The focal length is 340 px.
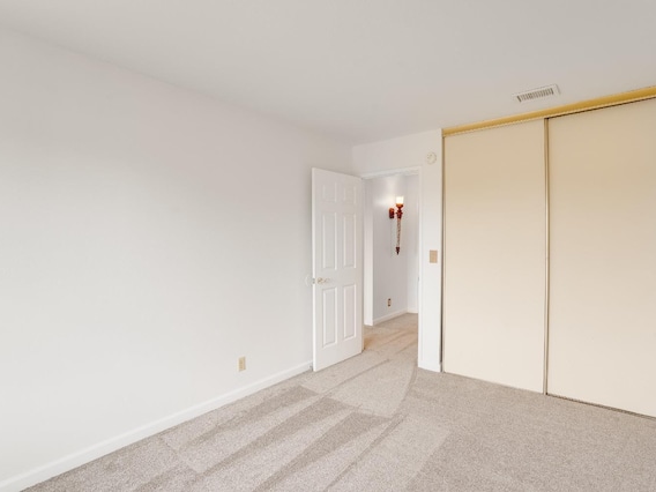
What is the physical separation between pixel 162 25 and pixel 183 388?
94.3 inches

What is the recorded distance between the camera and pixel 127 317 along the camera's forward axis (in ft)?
7.78

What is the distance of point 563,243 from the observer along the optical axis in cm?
284

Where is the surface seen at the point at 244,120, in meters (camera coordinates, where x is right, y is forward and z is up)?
(-0.72, 3.03, 1.09)

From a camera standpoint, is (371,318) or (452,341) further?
(371,318)

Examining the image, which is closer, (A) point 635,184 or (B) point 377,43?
(B) point 377,43

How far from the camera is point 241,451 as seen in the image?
2.25 metres

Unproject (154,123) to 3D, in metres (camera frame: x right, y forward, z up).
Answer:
(-1.23, 2.50, 0.87)

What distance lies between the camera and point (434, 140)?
3516 mm

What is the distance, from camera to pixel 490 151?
3221 millimetres

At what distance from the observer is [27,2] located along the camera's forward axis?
1731mm

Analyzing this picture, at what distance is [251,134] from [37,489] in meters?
2.74

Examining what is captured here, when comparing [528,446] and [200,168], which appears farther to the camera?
[200,168]

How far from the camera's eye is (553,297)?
2889 millimetres

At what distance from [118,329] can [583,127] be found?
12.5 feet

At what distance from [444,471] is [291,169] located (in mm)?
2762

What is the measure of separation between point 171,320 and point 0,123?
1501 millimetres

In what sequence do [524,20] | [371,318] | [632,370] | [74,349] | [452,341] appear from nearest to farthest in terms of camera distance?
[524,20] < [74,349] < [632,370] < [452,341] < [371,318]

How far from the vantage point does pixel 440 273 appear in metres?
3.51

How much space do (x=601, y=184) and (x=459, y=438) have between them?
2254 millimetres

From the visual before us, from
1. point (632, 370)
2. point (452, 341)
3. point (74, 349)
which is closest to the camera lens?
point (74, 349)

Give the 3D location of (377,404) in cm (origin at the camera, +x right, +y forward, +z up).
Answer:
(41, 283, -131)

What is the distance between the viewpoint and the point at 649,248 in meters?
2.46
